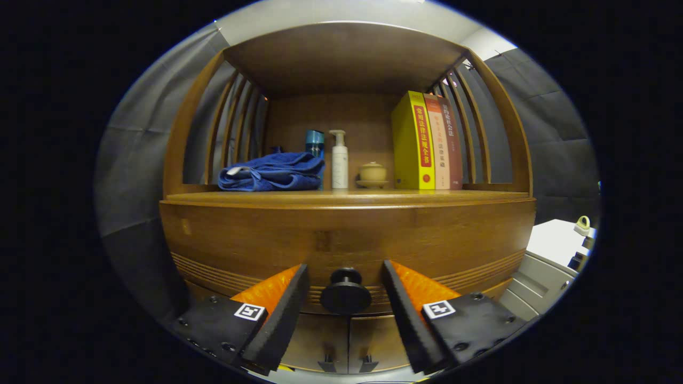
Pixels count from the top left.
In the actual world, pixel <490, 245> is how far from the closed drawer at <347, 239> (centimetres)? Round it. Spell it out. Answer: Eighteen centimetres.
What margin of depth does pixel <352, 180> have over pixel <303, 241> (centimetres)? Round it. Spell it out. Answer: Thirty-nine centimetres.
What distance separates pixel <482, 207> from the camera (centimetres)? Round it. Spell it out. Answer: Fifteen centimetres.
Next, the distance between pixel <470, 268> and pixel <303, 241>. I need it in centimetres. Round it. Spell it out. Answer: Nineteen centimetres.
i need the depth for the closed drawer at <347, 239>
I need it in centimetres. Round it. Spell it out. Answer: Fifteen centimetres.
If you measured straight from pixel <330, 254> to pixel <352, 180> with a ruler, what would you get (centimetres)? Round it. Spell it out. Answer: Forty-one centimetres.
What's the range from the camera to pixel <449, 268> (centimetres)? Round it. Spell it out. Answer: Fifteen centimetres.
Pixel <482, 207> to pixel <449, 268>, how far (centimetres)? Round it. Spell it out. Answer: Eight centimetres.
